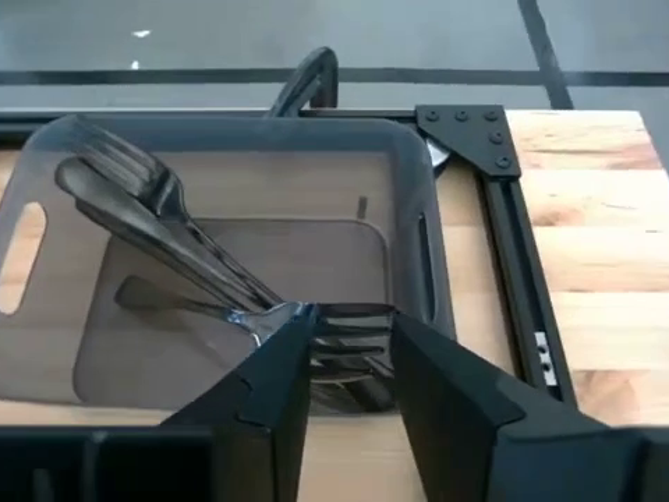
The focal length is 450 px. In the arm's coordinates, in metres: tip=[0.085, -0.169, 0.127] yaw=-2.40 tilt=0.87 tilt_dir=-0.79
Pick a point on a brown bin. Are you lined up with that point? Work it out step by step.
Brown bin: at (428, 265)
Where the gripper would land if lowered vertically: (344, 422)
Offset right in the image: about 0.048 m
Offset up in the image: about 0.081 m
Image right, in the arm's axes = (cos(yaw), sin(yaw)) = (cos(-2.40), sin(-2.40)) = (-0.737, -0.675)
Image up, in the arm's axes = (-sin(yaw), cos(yaw)) = (0.675, -0.737)
Move = offset right * image right + offset up * image up = 0.048 * (-0.737, -0.675) + 0.081 * (0.675, -0.737) = (0.019, -0.092) m
Goal = tip + move = (0.085, -0.169) + (0.019, -0.092) = (0.104, -0.261) m
Length of the move = sqrt(0.019^2 + (-0.092)^2) = 0.094 m
Lined up (within 0.02 m)? 0.094 >= 0.02, so no
